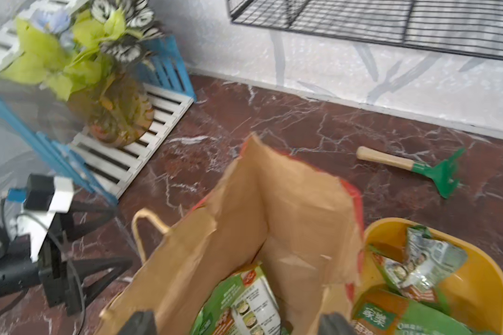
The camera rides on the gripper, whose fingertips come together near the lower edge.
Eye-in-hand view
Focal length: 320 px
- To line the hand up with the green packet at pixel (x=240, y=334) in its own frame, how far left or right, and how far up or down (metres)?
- It's 0.005 m to the right and 0.268 m down in the gripper's frame.
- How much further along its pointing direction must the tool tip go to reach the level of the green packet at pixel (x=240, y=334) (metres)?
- Close to 0.180 m.
